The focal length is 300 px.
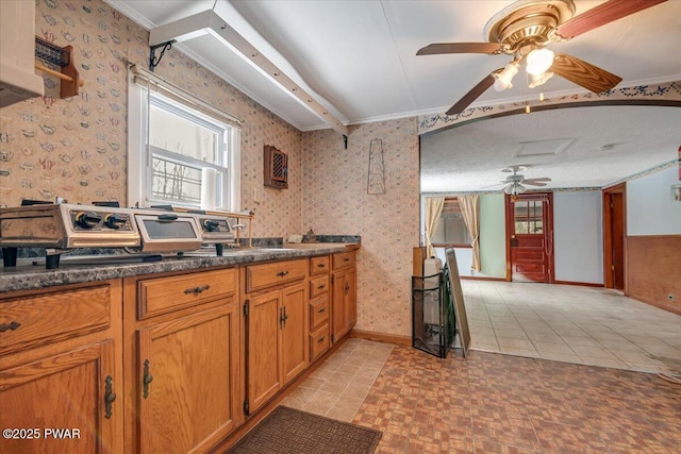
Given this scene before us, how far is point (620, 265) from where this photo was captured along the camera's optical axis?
6047mm

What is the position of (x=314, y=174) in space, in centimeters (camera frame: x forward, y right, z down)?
(341, -30, -59)

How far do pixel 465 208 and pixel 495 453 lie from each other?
21.6 ft

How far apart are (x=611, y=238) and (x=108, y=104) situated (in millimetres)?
8201

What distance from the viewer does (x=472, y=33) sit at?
1.83 m

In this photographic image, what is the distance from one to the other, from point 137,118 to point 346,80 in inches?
59.2

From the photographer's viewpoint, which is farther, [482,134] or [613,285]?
[613,285]

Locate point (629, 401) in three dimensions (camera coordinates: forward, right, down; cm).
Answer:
(197, 190, 115)

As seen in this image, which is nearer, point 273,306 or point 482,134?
point 273,306

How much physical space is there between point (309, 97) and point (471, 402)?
2.50 metres

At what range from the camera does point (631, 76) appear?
2.31 metres

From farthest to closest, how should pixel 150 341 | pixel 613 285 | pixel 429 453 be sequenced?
pixel 613 285 > pixel 429 453 > pixel 150 341

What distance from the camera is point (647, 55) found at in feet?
6.71

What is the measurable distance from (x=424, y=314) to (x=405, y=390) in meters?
1.05

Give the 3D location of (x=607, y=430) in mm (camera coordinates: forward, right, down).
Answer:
(1681, 1495, 1140)

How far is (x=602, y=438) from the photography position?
1.61 m

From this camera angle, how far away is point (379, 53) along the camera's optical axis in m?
2.05

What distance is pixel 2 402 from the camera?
28.6 inches

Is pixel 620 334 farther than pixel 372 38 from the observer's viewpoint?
Yes

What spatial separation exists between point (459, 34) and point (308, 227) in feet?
7.40

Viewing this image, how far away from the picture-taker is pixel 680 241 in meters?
4.24

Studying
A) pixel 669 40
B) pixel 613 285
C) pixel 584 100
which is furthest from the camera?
pixel 613 285

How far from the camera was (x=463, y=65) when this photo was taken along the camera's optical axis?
7.10ft
